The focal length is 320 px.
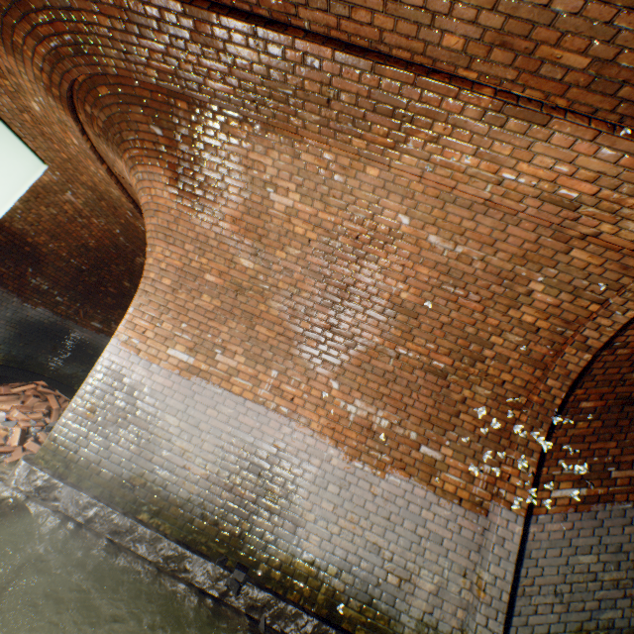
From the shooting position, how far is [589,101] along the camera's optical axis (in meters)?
2.00

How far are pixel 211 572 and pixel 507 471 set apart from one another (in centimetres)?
343

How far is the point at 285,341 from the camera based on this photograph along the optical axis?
4.18 meters

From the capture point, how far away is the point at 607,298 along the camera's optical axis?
318 centimetres

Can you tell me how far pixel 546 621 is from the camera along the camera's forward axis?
11.0 ft

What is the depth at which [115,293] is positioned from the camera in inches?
375

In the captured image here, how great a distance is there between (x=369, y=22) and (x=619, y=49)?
143cm

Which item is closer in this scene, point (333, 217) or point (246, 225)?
point (333, 217)

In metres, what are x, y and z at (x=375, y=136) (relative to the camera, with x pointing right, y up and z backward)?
(0.51, 1.55, -2.72)

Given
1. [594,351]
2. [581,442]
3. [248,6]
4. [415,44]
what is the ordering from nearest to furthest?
[415,44] → [248,6] → [594,351] → [581,442]

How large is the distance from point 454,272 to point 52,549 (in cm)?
499

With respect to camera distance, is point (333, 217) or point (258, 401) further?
point (258, 401)

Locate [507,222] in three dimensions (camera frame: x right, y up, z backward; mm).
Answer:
(1825, 905, -3033)

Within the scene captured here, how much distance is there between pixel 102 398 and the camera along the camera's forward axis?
400 cm

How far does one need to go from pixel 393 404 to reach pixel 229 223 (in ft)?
10.3

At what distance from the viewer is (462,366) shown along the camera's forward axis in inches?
153

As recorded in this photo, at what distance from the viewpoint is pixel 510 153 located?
239cm

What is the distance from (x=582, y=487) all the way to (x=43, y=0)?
752 centimetres

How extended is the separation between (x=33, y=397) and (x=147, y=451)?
2774 millimetres

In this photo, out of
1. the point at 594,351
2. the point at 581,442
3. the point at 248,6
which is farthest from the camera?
the point at 581,442

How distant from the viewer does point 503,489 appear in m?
3.55

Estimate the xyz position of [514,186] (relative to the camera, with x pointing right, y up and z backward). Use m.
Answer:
(1.63, 1.07, -2.61)

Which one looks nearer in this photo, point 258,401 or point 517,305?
point 517,305
